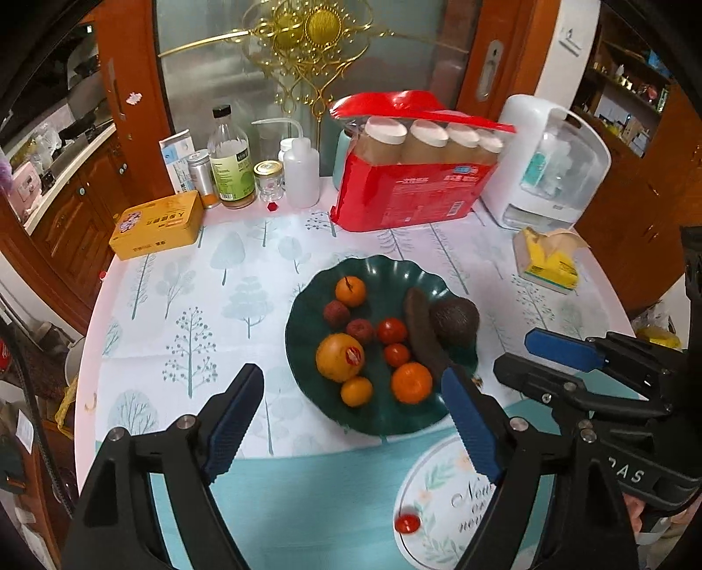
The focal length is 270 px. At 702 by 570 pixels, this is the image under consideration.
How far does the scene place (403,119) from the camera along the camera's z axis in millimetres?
291

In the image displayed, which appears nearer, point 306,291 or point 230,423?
point 230,423

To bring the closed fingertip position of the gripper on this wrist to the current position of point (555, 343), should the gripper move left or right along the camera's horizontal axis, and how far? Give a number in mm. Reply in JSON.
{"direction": "right", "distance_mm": 134}

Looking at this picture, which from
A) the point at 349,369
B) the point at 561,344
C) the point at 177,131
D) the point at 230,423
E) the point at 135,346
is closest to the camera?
the point at 230,423

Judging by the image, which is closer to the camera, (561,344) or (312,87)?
(561,344)

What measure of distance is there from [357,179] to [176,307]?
0.316 metres

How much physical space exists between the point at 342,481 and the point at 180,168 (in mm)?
574

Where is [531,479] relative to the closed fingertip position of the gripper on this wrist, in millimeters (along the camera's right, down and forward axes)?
(46, 12, -85)

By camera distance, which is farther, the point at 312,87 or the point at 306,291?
the point at 312,87

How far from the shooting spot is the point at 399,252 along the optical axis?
427 mm

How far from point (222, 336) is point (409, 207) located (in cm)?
33.9

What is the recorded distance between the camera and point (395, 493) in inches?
9.36

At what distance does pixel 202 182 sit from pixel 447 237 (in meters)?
0.460

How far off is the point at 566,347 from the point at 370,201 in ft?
1.052

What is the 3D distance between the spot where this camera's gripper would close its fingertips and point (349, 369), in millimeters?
144

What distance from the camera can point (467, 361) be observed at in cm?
30.9

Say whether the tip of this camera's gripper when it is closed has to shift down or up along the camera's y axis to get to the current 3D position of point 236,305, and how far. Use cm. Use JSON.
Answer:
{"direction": "up", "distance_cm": 2.4}

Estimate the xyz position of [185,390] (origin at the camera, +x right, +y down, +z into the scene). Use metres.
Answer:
(-0.204, 0.116, 0.276)

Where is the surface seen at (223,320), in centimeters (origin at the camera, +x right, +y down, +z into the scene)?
(-16.9, 3.1, 33.4)

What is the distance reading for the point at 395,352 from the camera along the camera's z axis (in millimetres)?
301

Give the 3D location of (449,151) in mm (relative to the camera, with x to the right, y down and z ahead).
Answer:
(145, -213, 334)

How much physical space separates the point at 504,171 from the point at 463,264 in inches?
8.51

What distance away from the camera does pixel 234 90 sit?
1.184 feet

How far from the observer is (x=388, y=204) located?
390mm

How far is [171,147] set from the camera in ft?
1.213

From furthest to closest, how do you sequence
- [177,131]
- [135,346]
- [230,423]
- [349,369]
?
1. [177,131]
2. [135,346]
3. [349,369]
4. [230,423]

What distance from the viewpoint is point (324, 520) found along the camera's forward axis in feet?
0.705
